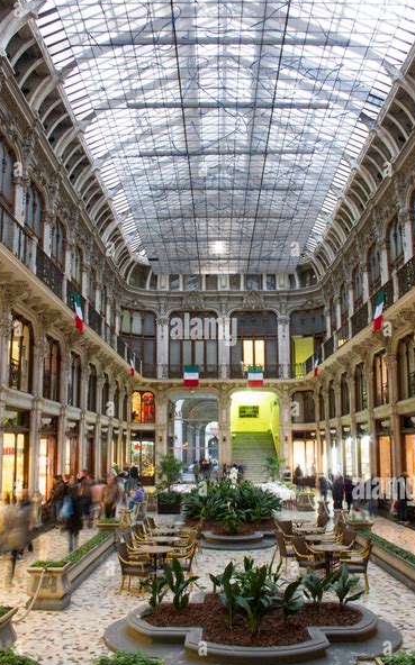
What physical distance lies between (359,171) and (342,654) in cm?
1855

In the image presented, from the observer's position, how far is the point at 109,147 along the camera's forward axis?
22473mm

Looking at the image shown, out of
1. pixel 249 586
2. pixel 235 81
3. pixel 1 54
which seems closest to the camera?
pixel 249 586

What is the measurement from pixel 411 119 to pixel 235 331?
20058mm

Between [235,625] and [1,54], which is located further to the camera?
[1,54]

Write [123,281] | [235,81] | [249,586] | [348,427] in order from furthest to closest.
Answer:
[123,281], [348,427], [235,81], [249,586]

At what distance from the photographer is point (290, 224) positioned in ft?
92.4

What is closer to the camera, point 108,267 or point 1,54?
point 1,54

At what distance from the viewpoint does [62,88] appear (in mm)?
17805

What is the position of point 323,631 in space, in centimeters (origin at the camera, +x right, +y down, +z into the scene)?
(137, 355, 731)

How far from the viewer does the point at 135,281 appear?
3632 cm

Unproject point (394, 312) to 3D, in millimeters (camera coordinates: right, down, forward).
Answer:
(5355, -559, 18057)

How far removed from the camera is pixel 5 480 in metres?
14.9

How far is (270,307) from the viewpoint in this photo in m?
36.7

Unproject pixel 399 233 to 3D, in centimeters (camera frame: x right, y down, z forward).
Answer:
(623, -322, 2050)

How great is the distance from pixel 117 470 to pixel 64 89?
51.4 feet

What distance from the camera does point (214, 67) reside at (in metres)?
18.3

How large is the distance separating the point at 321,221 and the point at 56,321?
15119 mm

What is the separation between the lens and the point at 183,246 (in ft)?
101

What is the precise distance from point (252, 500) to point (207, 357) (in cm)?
2056

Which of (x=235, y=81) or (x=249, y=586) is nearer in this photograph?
(x=249, y=586)

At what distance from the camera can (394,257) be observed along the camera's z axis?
2119 cm

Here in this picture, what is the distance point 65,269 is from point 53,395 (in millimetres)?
4480
